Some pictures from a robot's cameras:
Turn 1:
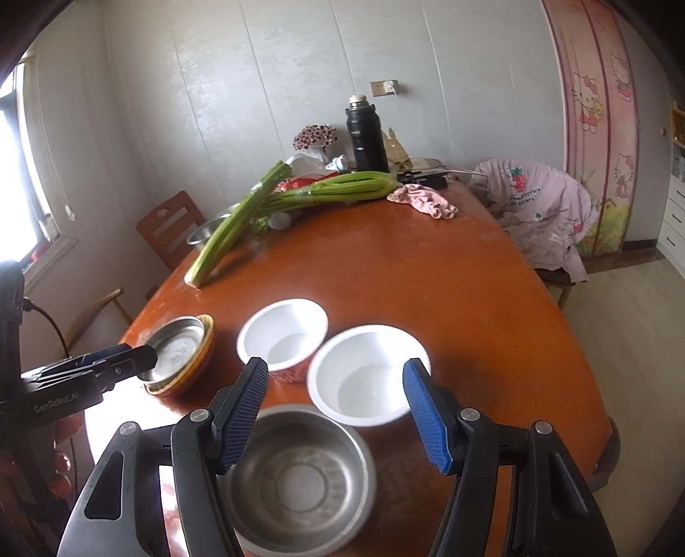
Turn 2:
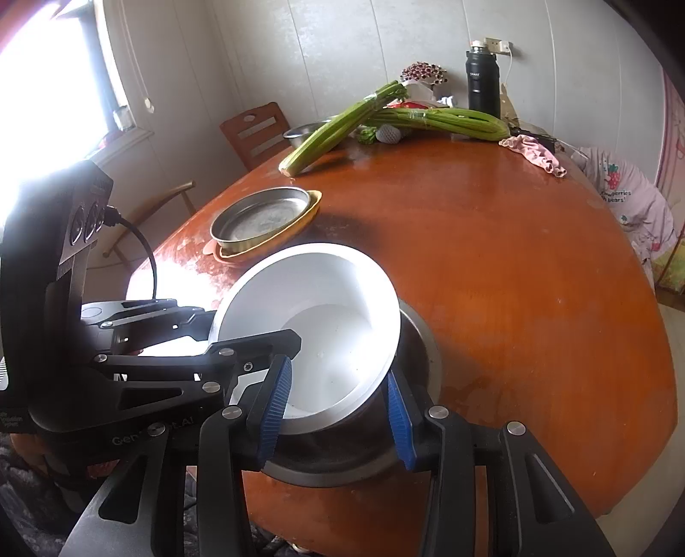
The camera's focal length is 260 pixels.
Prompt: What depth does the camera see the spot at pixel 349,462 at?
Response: roughly 12.3 cm

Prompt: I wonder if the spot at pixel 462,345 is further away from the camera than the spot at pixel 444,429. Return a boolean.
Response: true

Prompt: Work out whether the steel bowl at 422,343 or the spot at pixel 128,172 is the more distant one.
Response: the spot at pixel 128,172

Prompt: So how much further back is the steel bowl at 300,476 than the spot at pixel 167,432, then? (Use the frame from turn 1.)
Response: roughly 13.7 cm

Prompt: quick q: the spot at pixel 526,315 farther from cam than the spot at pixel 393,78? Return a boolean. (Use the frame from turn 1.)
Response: false

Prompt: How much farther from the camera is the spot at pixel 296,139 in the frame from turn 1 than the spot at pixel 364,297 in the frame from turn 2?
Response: 82.0 cm

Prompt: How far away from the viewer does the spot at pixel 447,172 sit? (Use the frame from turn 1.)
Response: roughly 68.6 cm

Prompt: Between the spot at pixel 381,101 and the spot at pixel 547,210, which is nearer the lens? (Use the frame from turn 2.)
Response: the spot at pixel 547,210

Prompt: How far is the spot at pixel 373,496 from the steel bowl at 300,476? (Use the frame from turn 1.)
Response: roughly 8.4 cm

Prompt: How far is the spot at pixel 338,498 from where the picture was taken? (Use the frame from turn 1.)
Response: roughly 18.0 cm

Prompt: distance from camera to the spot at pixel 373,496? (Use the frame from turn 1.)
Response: roughly 14.9 cm

